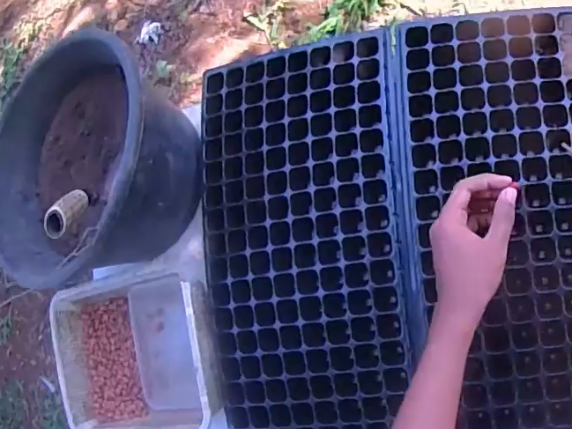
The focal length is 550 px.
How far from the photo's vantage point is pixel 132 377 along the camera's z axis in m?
0.758

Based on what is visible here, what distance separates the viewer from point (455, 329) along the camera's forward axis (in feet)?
1.406

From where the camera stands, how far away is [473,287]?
0.433m

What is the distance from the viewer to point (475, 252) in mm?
438

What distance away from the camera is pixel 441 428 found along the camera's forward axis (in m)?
0.404

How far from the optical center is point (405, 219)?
612 millimetres

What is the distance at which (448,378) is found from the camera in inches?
16.40
